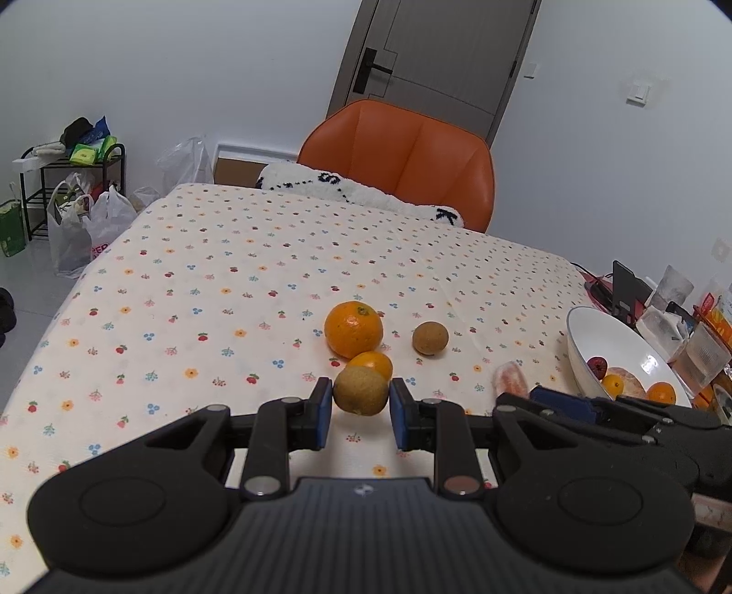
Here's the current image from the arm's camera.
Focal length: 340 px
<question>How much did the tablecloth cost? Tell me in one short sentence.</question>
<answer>I can't tell its price from the photo.</answer>
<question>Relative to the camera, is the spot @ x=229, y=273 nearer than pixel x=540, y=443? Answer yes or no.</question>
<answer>No.</answer>
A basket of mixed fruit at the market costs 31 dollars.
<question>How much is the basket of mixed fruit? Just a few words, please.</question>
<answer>31 dollars</answer>
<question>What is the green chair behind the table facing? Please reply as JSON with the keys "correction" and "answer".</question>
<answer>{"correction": "The chair behind the table is orange-brown, not green.", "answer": "It faces the table."}</answer>
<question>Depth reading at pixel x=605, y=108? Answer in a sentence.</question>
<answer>The scene depth at pixel x=605, y=108 is 35.2 inches.</answer>
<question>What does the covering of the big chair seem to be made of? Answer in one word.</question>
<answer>Leather</answer>
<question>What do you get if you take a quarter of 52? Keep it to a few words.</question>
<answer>It's thirteen</answer>
